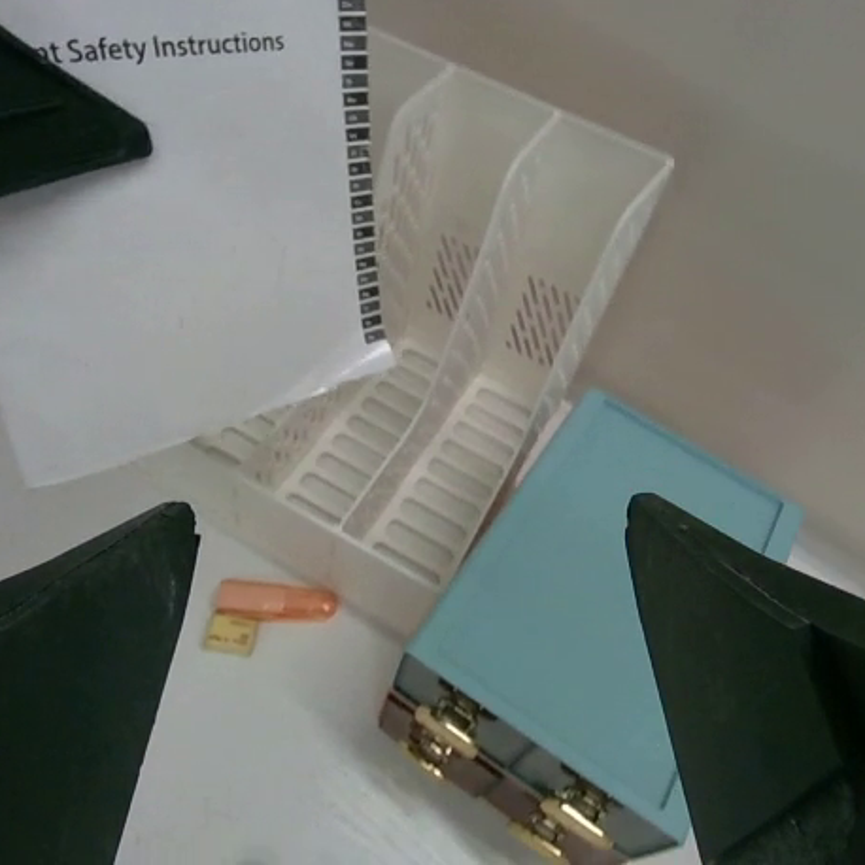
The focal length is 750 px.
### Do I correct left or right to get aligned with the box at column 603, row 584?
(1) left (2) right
(2) right

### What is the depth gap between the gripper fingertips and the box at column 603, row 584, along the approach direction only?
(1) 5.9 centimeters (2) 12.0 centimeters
(2) 12.0 centimeters

